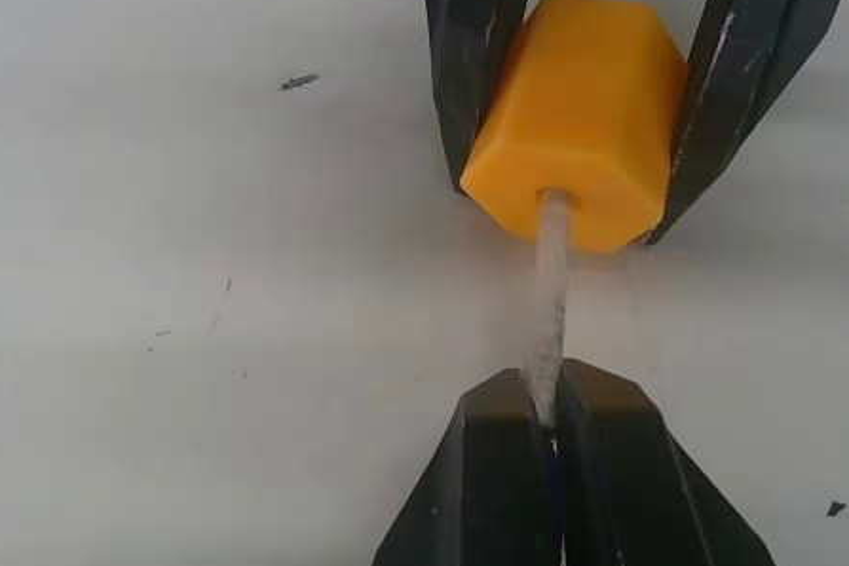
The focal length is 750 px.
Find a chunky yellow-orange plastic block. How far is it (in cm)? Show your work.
Location: (585, 101)
Edge pixels: (492, 100), (668, 139)
Size in pixels = sqrt((668 - 492)**2 + (139 - 100)**2) = 180 px
Actual size ~ 2.7 cm
Distance from the camera = focal length * actual size / size in pixels = 750 * 2.7 / 180 = 11.3 cm
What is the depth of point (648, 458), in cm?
7.1
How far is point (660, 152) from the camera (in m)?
0.113
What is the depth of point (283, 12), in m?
0.161
